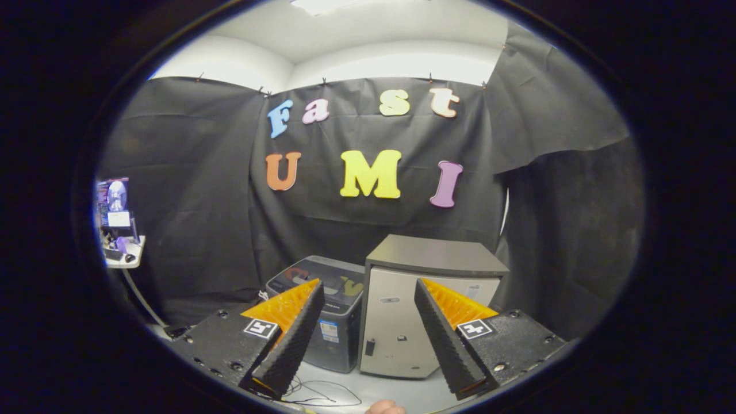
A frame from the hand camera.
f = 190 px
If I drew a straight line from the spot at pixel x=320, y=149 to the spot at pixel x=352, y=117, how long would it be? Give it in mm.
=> About 324mm, straight-line.
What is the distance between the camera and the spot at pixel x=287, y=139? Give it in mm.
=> Around 1193mm.
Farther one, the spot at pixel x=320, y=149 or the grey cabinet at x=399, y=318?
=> The spot at pixel x=320, y=149 is the more distant one.
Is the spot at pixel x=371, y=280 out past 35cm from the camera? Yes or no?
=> yes
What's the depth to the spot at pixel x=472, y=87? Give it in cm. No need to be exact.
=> It's 88cm away.
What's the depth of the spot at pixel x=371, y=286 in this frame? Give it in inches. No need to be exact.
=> It's roughly 18in from the lens.
